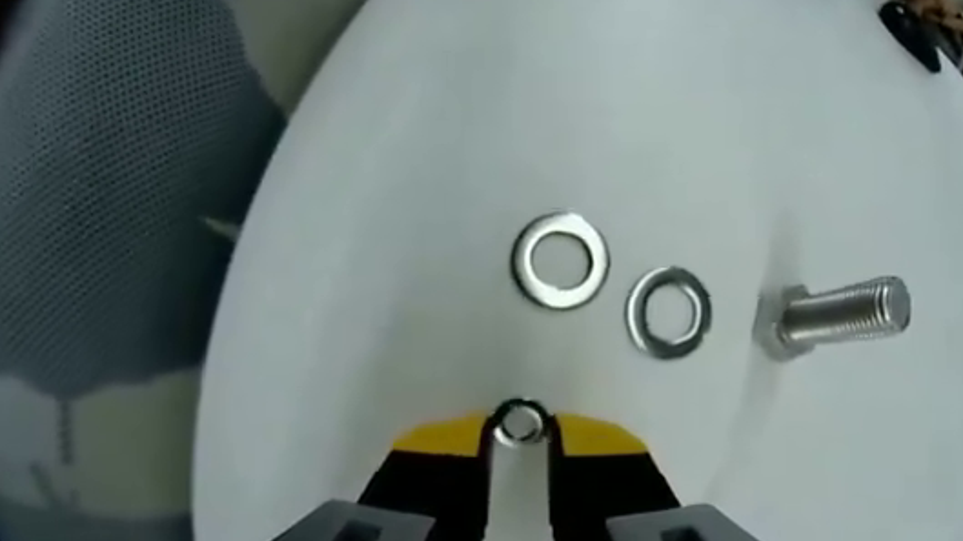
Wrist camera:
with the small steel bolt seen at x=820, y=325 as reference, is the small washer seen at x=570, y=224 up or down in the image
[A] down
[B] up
B
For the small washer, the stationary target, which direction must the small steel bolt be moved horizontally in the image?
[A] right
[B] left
B
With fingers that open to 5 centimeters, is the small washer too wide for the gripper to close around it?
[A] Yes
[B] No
B
